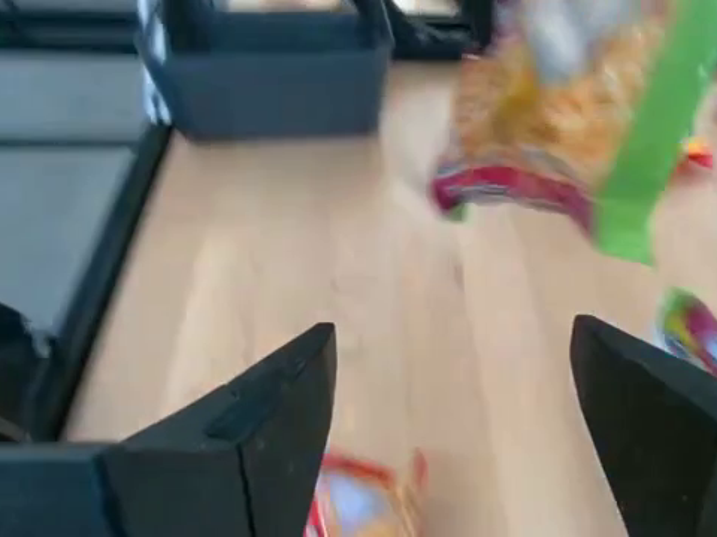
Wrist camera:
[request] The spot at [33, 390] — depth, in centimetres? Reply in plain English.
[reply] The spot at [33, 390] is at a depth of 28.9 cm.
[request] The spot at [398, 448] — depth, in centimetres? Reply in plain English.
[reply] The spot at [398, 448] is at a depth of 26.7 cm.
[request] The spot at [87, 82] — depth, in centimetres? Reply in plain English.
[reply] The spot at [87, 82] is at a depth of 187.6 cm.
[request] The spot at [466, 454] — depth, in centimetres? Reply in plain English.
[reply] The spot at [466, 454] is at a depth of 26.3 cm.
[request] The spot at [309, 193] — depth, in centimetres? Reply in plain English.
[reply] The spot at [309, 193] is at a depth of 39.3 cm.
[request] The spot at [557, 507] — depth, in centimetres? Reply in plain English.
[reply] The spot at [557, 507] is at a depth of 24.4 cm.
